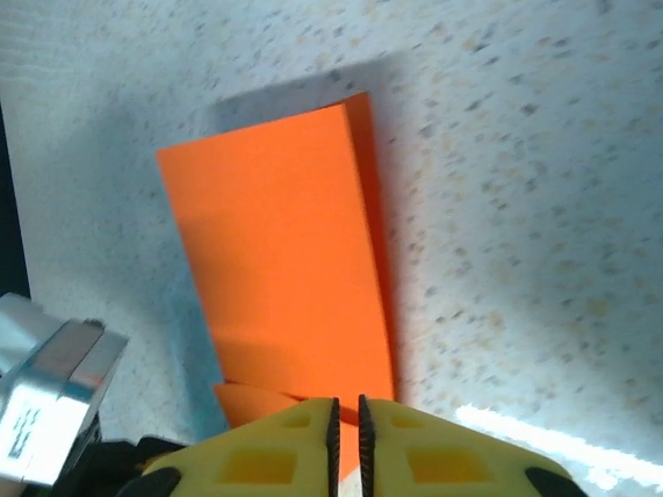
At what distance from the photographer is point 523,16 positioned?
0.098 metres

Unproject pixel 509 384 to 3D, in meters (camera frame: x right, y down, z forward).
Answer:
(0.044, 0.034, 0.111)

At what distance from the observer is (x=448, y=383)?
125 mm

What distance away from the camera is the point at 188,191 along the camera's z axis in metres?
0.177

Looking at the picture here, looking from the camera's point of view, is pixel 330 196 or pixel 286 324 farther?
pixel 286 324

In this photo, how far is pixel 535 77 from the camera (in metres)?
0.097

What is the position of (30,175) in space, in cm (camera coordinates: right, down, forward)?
(-33.7, -8.1, 51.4)

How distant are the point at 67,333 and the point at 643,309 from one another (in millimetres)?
174

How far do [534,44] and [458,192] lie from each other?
0.121 feet

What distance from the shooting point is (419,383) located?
0.133 meters

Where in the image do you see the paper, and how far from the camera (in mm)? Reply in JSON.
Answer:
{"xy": [278, 259], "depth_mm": 157}

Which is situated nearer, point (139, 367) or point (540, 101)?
point (540, 101)

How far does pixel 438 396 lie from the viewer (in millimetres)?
128

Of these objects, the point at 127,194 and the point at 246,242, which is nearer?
the point at 246,242

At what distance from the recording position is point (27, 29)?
43.6cm

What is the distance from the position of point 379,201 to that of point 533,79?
53 millimetres

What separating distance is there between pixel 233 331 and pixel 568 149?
13.9cm

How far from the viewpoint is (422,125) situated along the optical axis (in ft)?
0.397
